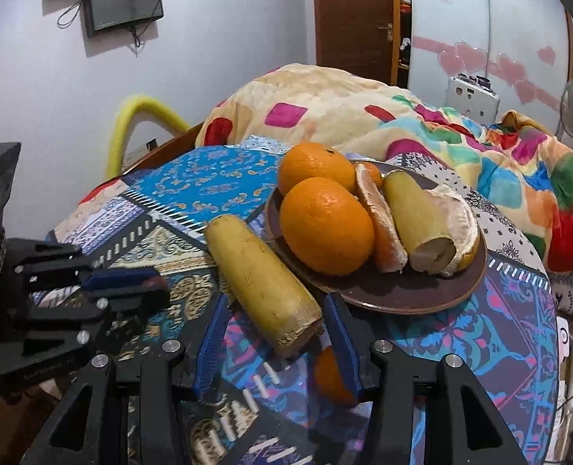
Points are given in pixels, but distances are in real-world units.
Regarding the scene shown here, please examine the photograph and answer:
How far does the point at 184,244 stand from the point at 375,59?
2642 mm

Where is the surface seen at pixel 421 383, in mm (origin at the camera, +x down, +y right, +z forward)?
(49, 46, 61)

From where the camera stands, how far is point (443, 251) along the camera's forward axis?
0.14 m

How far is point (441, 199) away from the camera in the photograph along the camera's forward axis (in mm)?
199

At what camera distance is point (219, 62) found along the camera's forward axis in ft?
4.34

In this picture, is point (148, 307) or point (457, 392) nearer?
point (457, 392)

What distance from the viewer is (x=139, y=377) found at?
60mm

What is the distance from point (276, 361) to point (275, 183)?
18.9cm

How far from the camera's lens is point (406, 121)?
1.475 ft

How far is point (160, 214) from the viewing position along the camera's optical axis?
233mm

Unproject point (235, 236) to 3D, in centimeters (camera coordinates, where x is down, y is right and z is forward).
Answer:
(0.2, -3.2, 15.6)

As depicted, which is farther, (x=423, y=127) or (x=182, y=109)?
(x=182, y=109)

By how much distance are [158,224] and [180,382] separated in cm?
19.4

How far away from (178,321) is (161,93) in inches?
54.21

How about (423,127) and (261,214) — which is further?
(423,127)

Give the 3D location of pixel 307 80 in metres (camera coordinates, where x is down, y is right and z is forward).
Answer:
(-0.449, 0.068, 0.631)

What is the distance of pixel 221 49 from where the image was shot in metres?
1.29

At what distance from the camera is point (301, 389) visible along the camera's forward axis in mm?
113

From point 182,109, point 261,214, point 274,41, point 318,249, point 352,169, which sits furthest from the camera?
point 274,41

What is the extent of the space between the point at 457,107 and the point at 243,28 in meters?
1.57

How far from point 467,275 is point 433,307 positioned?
0.05 meters

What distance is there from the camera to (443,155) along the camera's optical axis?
1.350 feet

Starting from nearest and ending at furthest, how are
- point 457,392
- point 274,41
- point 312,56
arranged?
1. point 457,392
2. point 274,41
3. point 312,56
